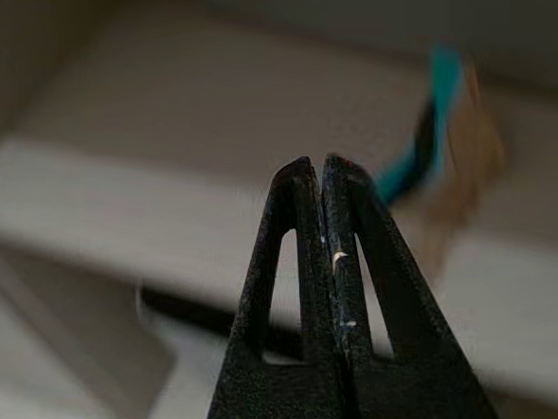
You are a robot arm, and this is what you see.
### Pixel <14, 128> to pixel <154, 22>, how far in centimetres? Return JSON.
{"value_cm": 13.9}

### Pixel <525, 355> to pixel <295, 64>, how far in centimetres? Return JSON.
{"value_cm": 24.0}

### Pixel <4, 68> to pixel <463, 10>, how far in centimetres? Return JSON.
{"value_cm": 30.8}

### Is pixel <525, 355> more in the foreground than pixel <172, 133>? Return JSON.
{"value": true}

